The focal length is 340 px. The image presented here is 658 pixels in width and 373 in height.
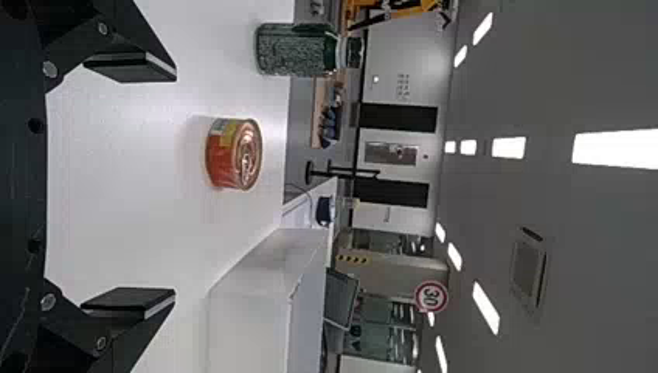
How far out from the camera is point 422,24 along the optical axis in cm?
725.1

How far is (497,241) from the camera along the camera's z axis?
4.683 m

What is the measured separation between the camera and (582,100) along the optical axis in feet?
10.115

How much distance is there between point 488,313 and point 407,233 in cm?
364.7

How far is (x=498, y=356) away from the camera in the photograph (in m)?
4.203

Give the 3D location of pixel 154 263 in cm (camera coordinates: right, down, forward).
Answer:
(-13.9, 6.2, 26.6)

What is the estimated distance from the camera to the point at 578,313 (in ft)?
9.323

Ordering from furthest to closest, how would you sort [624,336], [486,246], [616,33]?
[486,246] → [616,33] → [624,336]

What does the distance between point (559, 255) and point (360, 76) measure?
5542 mm

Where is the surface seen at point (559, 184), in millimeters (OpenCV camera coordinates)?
(2280, -11, 3301)

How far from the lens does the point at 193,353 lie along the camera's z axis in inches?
13.42

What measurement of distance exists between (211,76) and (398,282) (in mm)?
7898

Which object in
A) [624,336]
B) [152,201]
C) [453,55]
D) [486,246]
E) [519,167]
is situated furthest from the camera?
[453,55]

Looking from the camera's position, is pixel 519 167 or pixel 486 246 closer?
pixel 519 167

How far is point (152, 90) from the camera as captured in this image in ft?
0.795

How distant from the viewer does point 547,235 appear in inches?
135.47

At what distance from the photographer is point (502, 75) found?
16.768 feet

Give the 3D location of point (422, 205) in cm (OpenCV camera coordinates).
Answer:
(221.8, 49.0, 797.6)

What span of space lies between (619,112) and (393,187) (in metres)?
5.447

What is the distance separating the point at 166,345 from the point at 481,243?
5624 mm

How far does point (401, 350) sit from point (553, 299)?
5624 millimetres

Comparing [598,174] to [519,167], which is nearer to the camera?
[598,174]
